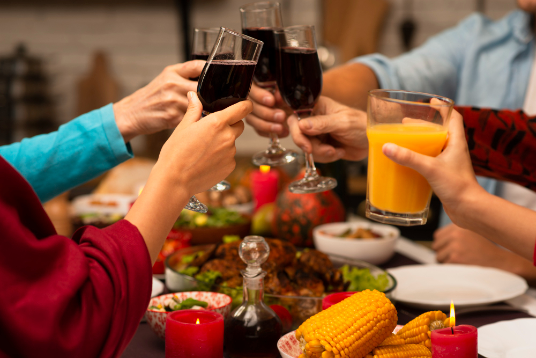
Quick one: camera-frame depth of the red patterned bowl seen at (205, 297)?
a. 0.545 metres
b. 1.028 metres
b.

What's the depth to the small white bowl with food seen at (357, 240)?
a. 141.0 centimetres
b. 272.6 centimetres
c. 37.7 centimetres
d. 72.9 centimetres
a.

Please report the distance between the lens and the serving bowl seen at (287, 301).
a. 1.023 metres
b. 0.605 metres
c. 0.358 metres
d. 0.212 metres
a.

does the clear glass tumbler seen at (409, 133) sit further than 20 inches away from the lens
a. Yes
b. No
a.

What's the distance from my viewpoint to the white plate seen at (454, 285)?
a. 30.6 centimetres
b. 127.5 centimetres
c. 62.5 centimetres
b.

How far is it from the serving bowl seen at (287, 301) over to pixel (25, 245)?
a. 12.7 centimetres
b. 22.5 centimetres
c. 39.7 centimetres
c.

